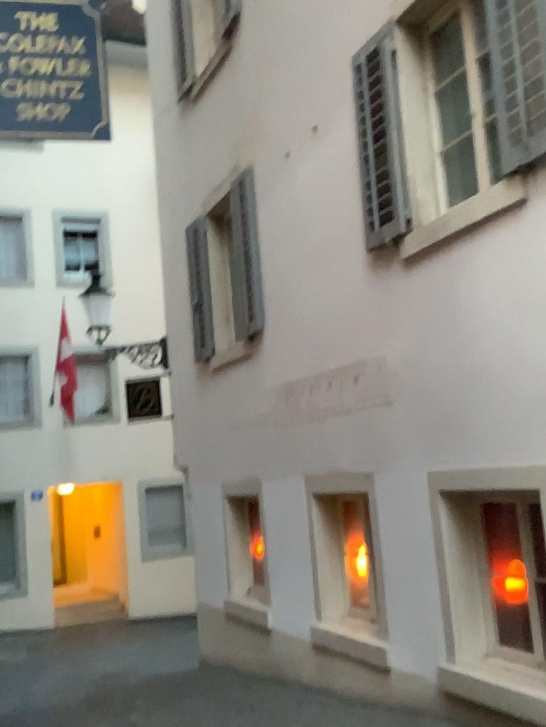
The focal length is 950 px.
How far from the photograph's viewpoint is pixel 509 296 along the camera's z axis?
494 centimetres

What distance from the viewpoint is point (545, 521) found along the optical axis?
4.88m

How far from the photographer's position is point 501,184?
492 centimetres

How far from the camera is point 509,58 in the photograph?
4.79 metres

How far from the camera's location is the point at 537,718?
491cm
